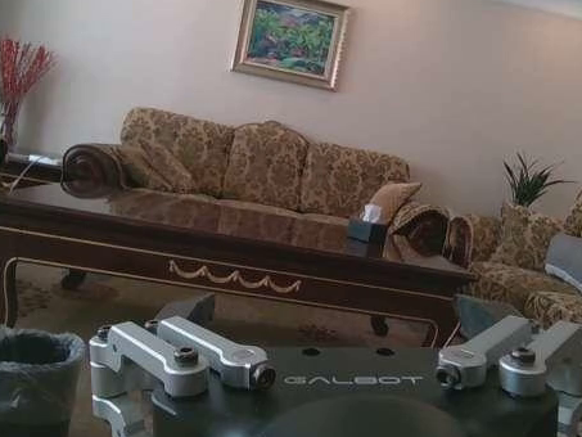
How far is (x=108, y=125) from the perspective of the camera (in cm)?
371.9

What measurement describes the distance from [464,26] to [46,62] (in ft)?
10.241

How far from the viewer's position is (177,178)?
10.049 ft

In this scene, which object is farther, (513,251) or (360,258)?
(513,251)

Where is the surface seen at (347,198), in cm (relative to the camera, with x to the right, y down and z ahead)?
(39.7, -14.3, 351.4)

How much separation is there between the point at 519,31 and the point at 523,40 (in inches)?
3.04

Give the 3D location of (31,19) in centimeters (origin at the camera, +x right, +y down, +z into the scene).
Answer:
(-186.7, -143.2, 359.0)

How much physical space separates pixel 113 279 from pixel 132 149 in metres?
0.790

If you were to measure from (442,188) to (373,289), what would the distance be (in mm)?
2350

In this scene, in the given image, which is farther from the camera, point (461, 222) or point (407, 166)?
point (407, 166)

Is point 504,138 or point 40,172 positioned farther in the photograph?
point 504,138

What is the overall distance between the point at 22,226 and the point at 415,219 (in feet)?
6.819

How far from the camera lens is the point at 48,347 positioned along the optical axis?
1.296m

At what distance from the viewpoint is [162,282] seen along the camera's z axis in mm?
1736

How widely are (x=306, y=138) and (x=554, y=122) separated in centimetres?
200.3

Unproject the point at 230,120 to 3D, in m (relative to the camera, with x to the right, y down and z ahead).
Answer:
(-0.452, -0.742, 3.766)

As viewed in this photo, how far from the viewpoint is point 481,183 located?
12.842 ft

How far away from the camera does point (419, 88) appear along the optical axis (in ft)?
12.482

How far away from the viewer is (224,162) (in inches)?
137.76

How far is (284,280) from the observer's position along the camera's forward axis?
176.7 centimetres

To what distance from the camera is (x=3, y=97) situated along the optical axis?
3.477m

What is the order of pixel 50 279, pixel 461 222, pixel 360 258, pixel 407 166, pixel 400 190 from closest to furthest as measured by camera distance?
pixel 360 258, pixel 50 279, pixel 461 222, pixel 400 190, pixel 407 166

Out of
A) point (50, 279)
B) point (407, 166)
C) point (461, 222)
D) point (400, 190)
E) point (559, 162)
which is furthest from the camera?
point (559, 162)
